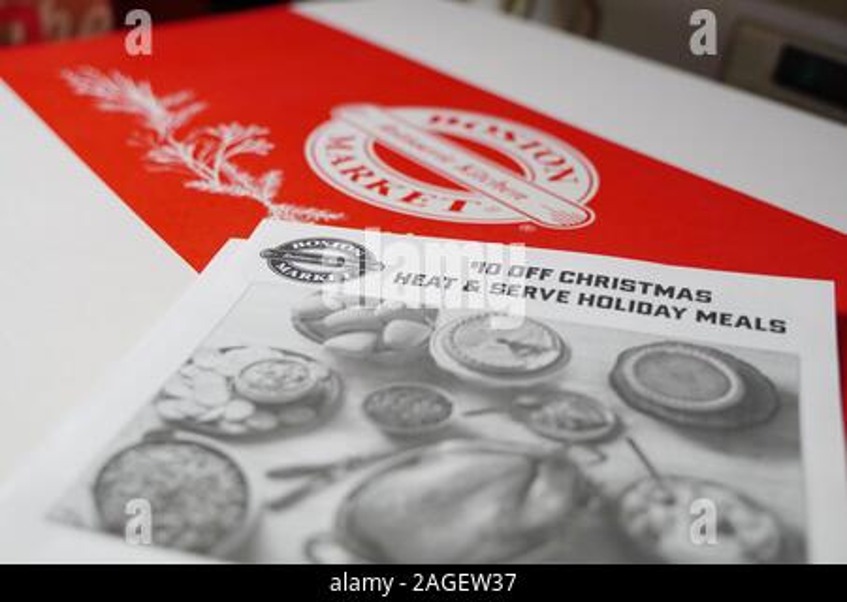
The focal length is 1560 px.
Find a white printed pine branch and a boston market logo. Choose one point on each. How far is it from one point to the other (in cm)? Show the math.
White printed pine branch: at (194, 143), depth ≈ 46.6 cm
Boston market logo: at (454, 166), depth ≈ 46.1 cm
Offset across the image ≈ 7.8 cm
Depth offset = 46.6 - 46.1 = 0.5 cm
Distance = √(offset across the image² + depth offset²) = √(7.8² + 0.5²) = 7.8 cm
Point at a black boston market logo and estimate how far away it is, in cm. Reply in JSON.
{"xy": [320, 260], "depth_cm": 39.4}
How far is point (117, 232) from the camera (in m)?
0.41
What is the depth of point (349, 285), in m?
0.38
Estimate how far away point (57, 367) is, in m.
0.36
